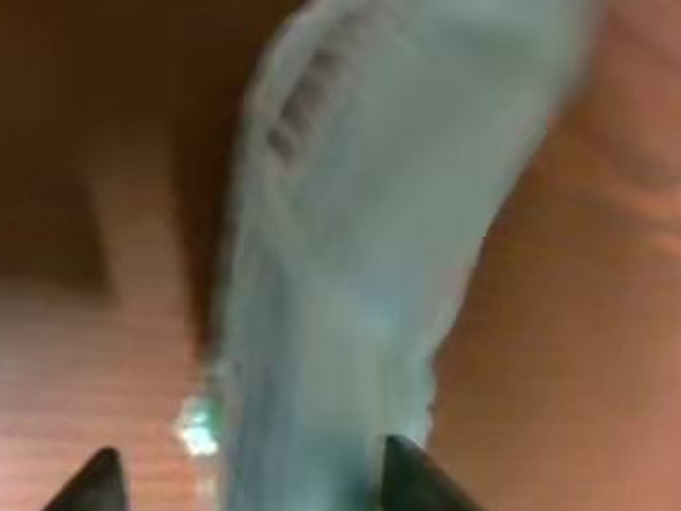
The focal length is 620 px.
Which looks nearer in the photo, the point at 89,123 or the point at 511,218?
the point at 89,123

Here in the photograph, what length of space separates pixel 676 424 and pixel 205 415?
27.1 centimetres

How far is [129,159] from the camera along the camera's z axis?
0.110m

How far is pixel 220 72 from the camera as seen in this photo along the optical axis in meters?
0.116

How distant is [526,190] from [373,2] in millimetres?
85

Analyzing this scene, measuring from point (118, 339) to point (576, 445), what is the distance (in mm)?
209

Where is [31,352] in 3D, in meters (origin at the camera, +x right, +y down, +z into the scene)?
(-0.058, 0.018, 0.108)

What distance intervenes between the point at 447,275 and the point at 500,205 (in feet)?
0.097

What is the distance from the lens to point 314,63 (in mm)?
120

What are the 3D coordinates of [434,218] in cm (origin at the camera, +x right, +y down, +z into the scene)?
(2.1, -0.9, 15.2)

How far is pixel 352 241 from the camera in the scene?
0.131 metres

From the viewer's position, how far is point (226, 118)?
0.393 feet

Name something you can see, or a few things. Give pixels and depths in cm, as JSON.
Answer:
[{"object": "blurred pale green packet", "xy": [377, 218], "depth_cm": 13.6}]

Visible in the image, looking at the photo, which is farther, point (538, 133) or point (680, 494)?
point (680, 494)

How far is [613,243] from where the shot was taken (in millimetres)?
230

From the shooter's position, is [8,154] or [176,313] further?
[176,313]

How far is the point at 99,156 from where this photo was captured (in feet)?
0.346

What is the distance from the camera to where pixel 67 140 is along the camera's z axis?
101 millimetres
